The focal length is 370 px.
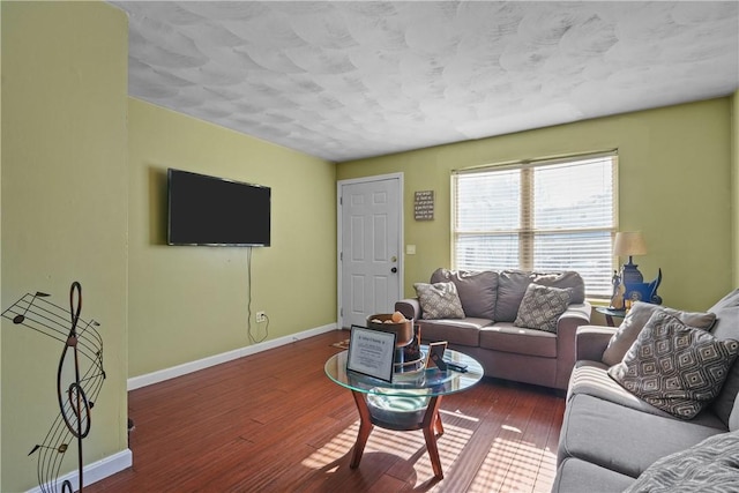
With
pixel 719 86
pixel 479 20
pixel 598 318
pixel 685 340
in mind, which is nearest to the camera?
pixel 685 340

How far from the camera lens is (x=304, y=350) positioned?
4.15 m

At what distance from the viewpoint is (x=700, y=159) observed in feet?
10.3

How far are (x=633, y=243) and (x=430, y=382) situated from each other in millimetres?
2326

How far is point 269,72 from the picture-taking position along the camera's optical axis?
8.57 ft

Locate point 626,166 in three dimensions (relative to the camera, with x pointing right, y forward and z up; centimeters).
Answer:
(239, 345, 74)

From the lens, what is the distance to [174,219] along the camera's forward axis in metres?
3.25

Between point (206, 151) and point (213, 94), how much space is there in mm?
775

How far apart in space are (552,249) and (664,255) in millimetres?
907

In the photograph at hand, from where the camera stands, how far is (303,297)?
4.74 meters

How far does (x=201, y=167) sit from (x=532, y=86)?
300cm

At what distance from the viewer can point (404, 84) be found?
283cm

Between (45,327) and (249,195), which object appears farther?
(249,195)

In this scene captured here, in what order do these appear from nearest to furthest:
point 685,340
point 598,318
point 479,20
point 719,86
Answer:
point 685,340 → point 479,20 → point 719,86 → point 598,318

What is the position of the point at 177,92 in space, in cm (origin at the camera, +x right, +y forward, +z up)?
(-153, 295, 122)

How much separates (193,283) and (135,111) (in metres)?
1.55

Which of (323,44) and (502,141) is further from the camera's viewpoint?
(502,141)

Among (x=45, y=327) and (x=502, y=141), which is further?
(x=502, y=141)

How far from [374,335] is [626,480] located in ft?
3.63

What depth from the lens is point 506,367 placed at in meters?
3.07

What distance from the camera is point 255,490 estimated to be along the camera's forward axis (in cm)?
177

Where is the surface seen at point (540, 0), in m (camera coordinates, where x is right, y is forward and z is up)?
(0.88, 1.90, 1.26)

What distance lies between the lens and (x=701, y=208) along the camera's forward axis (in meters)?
3.15
